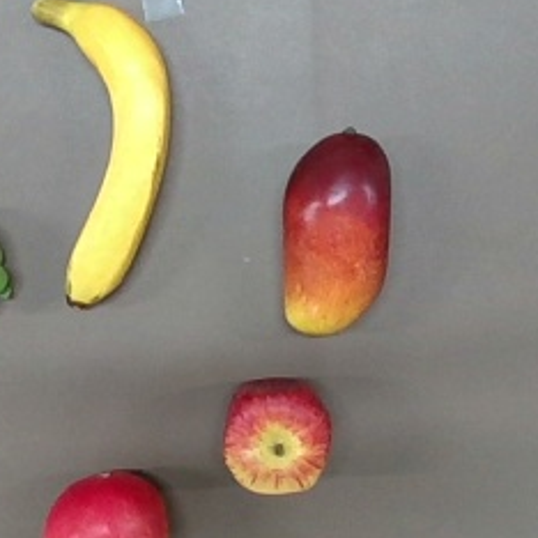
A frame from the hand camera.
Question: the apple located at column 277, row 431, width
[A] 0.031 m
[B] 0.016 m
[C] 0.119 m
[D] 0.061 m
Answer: [D] 0.061 m

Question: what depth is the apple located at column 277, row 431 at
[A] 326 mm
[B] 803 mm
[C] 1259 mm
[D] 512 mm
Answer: [D] 512 mm

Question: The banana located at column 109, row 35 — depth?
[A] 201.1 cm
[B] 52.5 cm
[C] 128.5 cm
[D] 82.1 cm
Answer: [B] 52.5 cm

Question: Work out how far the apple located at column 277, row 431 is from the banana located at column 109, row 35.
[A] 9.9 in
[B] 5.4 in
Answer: [A] 9.9 in

